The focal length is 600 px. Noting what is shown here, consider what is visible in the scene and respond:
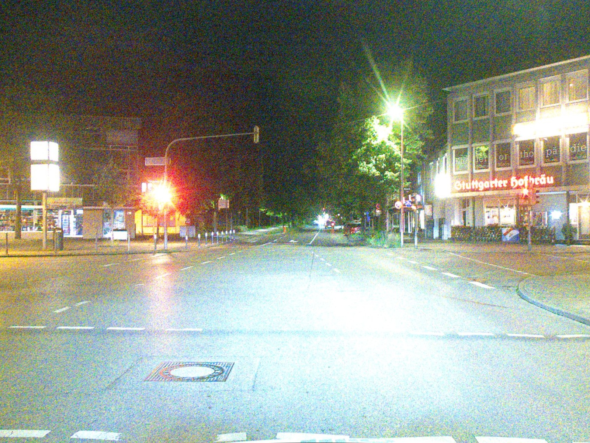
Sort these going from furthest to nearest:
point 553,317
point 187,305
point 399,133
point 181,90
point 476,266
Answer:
point 181,90 → point 399,133 → point 476,266 → point 187,305 → point 553,317

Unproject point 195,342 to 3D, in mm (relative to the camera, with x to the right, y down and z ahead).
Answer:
(-1240, 1443, 7507)

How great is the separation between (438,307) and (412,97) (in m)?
30.3

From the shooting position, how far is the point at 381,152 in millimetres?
39288

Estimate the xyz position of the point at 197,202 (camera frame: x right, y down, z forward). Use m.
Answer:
(-9.57, -1.79, 59.21)

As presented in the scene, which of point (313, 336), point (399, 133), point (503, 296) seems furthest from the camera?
point (399, 133)

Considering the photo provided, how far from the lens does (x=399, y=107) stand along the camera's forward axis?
4004cm

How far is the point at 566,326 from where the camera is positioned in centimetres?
893

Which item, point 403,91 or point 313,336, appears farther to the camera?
point 403,91

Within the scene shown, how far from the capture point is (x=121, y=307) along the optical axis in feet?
34.7

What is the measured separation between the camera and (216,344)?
744 cm

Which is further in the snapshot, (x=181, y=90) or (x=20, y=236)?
(x=181, y=90)

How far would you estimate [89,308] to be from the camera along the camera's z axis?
10.4 m

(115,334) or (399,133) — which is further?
(399,133)

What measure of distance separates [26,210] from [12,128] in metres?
6.64

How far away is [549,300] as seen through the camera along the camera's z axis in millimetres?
11165

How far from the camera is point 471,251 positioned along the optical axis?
30.3 metres

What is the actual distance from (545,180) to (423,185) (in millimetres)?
17501

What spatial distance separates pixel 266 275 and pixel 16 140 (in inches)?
1215

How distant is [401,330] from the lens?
8.41 metres

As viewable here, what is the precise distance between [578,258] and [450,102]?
61.0 feet

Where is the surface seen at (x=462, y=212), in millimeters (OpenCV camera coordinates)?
(12877, -655, 45246)

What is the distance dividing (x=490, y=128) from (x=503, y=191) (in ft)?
13.2
